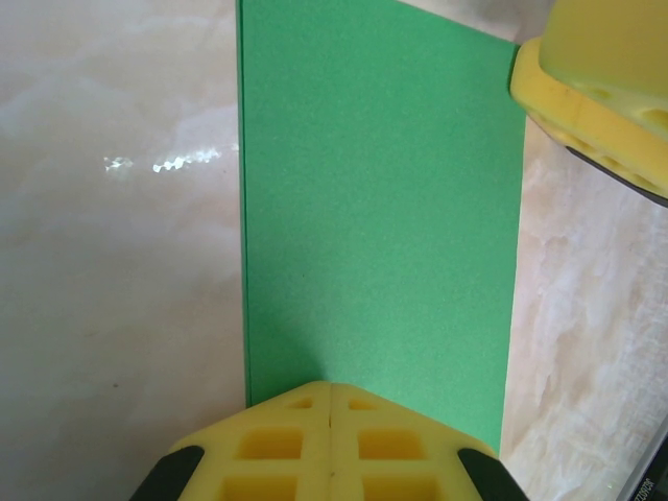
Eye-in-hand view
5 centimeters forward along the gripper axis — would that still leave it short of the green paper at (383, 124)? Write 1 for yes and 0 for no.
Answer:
0
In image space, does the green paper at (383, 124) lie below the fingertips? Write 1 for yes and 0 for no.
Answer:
0.
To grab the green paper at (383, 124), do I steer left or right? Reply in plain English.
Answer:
The green paper at (383, 124) is positioned to the gripper's right.
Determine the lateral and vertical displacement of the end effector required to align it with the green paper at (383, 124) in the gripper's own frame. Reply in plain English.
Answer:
The alignment correction needed for the green paper at (383, 124) in the gripper frame is 1.1 centimeters right and 5.8 centimeters up.
